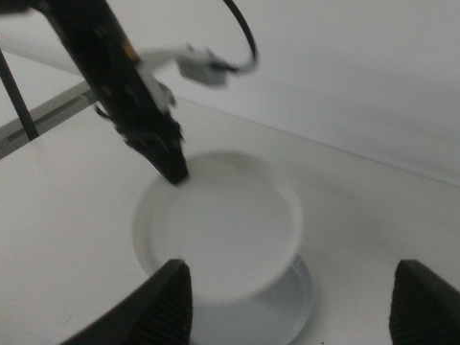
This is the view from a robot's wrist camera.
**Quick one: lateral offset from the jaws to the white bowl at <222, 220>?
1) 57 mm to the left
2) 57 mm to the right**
1

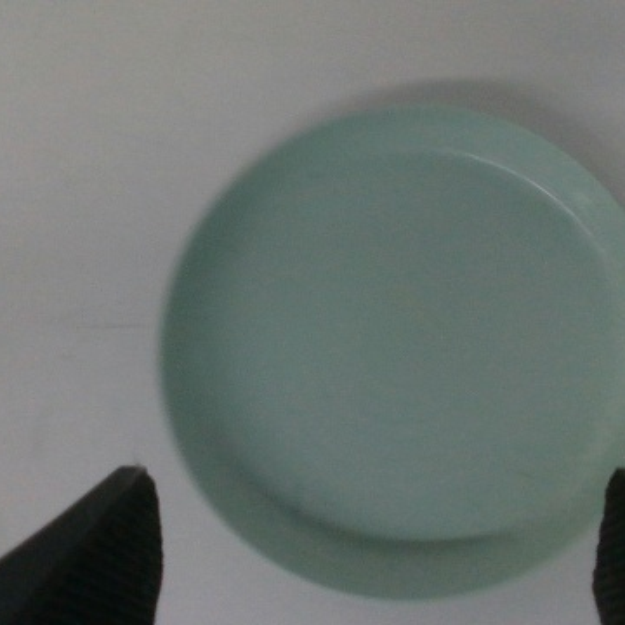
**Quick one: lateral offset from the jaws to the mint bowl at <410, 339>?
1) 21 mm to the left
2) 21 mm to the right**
2

